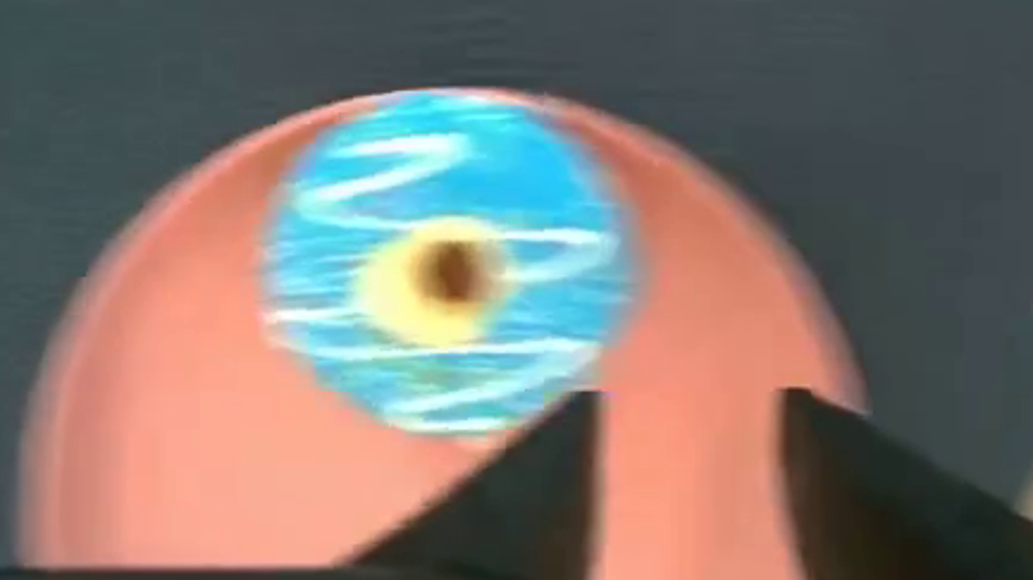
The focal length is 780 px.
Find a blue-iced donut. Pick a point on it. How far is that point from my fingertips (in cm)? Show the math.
Where the fingertips would meet: pixel (697, 428), depth ≈ 11.0 cm
Blue-iced donut: pixel (447, 242), depth ≈ 17.3 cm
Forward = object depth - fingertip depth = 17.3 - 11.0 = 6.3 cm
Right of the fingertips ≈ -5.0 cm
Down from the fingertips ≈ -3.1 cm
Distance = √(forward² + right² + down²) = √(6.3² + (-5.0)² + (-3.1)²) = 8.6 cm
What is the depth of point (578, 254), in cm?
17.5
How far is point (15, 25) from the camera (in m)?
0.210
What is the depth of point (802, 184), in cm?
21.7
